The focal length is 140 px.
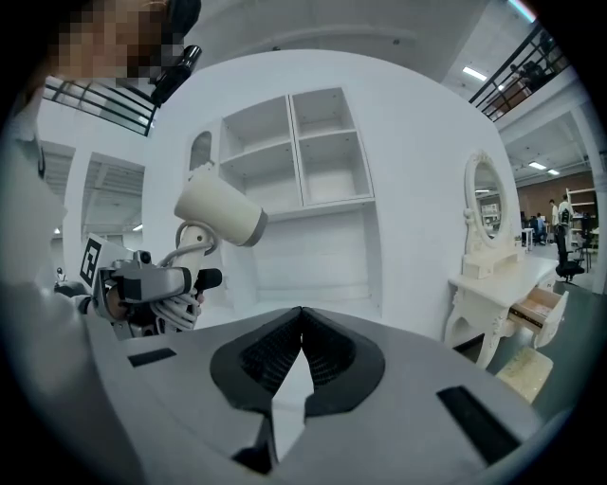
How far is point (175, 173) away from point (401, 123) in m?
1.769

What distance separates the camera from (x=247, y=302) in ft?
2.495

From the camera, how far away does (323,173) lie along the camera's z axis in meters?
0.790

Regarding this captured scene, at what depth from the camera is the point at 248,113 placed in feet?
2.097

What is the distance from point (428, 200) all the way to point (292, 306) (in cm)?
101.3

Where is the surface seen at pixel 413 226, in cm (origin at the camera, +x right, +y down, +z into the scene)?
(63.0, -7.5, 69.6)

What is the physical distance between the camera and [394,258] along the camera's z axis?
0.727m

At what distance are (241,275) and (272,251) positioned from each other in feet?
0.769

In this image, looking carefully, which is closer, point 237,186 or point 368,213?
point 368,213

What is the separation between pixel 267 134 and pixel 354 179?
2.158ft

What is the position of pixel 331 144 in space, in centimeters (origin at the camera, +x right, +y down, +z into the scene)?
(14.1, -46.5, 61.4)

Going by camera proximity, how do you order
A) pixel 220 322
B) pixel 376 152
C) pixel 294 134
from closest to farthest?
1. pixel 294 134
2. pixel 220 322
3. pixel 376 152

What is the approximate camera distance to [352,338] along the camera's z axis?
62mm

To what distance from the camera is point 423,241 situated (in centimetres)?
68.7

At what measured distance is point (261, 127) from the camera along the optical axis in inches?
30.46

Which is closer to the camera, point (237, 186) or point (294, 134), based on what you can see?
point (294, 134)

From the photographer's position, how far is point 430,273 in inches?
26.99
